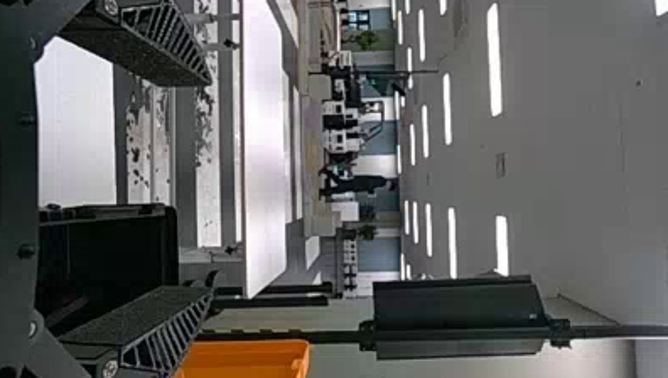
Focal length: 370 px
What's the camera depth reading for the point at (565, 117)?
2.74 m
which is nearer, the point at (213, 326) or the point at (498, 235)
the point at (213, 326)
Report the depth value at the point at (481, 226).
4.75 m
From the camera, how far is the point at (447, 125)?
6.33 m
